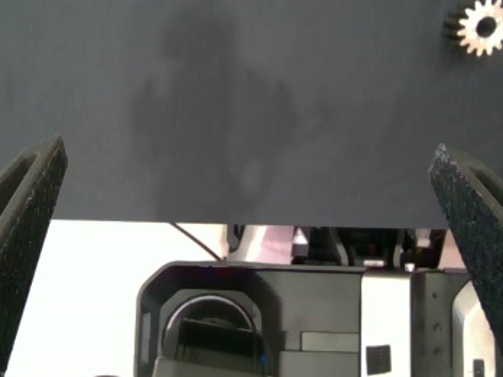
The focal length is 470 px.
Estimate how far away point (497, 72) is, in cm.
38.3
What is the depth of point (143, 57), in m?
0.381
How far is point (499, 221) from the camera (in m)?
0.094
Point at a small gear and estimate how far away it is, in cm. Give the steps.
Location: (480, 26)
Edges: (472, 7), (495, 48)
Size in pixels = √((495 - 472)² + (48 - 7)²) = 47 px
Real size ≈ 3.6 cm
Distance from the camera = focal length × real size / size in pixels = 470 × 3.6 / 47 = 36.0 cm
